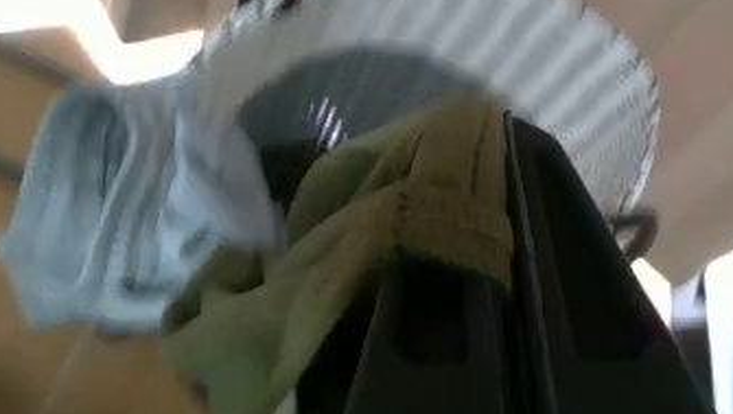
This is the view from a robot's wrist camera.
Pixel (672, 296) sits 45.2 inches from the camera.
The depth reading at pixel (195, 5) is 39.5 inches.
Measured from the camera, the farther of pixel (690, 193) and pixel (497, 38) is pixel (690, 193).
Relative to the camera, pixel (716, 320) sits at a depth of 42.0 inches.
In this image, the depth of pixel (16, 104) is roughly 35.1 inches.
